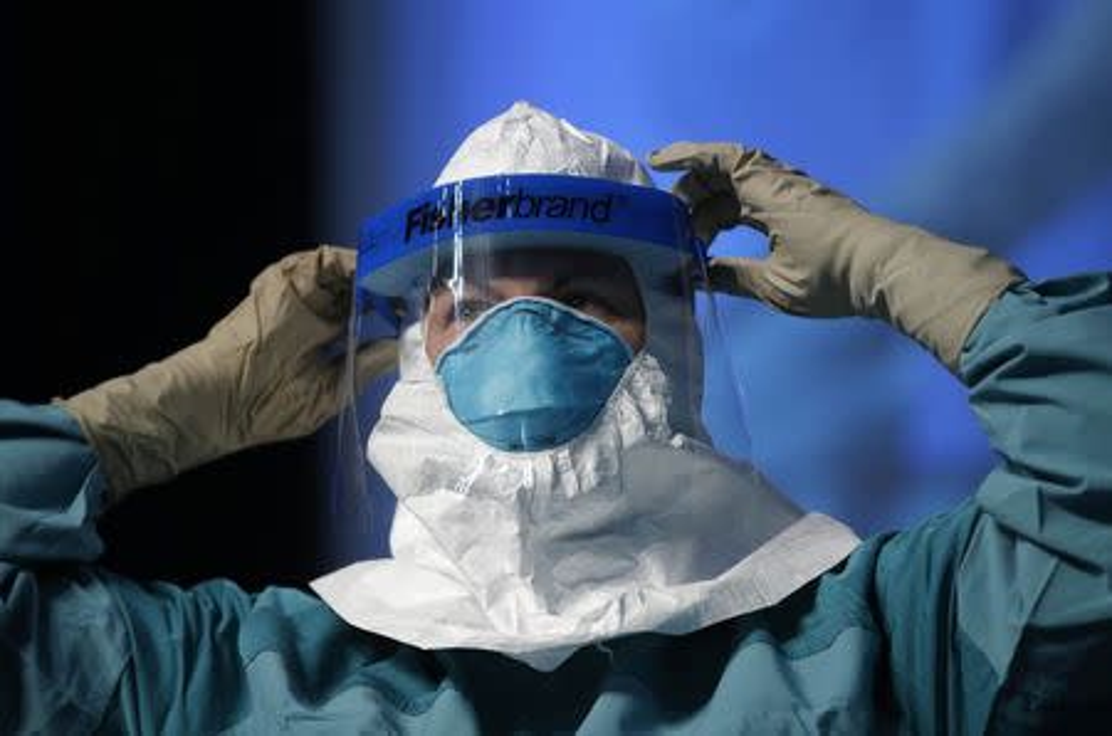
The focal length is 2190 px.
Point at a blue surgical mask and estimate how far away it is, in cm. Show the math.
Location: (532, 374)
Edge pixels: (446, 393), (631, 351)
Apparent span = sqrt((631 - 446)^2 + (393 - 351)^2) = 190 px
Physical span: about 12.1 cm
Distance = focal length * physical span / apparent span = 2190 * 12.1 / 190 = 139.5 cm
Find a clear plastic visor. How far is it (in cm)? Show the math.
Location: (532, 324)
Edge pixels: (349, 379), (700, 275)
Apparent span = sqrt((700 - 349)^2 + (379 - 275)^2) = 366 px
Physical span: about 24.3 cm
Distance = focal length * physical span / apparent span = 2190 * 24.3 / 366 = 145.4 cm
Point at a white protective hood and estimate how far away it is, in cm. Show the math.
Location: (574, 495)
Edge pixels: (455, 154), (623, 633)
Apparent span = sqrt((623 - 455)^2 + (633 - 154)^2) = 508 px
Physical span: about 32.3 cm
Distance = focal length * physical span / apparent span = 2190 * 32.3 / 508 = 139.2 cm
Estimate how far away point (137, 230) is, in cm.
181.6
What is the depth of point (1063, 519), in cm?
124.7
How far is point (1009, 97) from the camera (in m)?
1.691
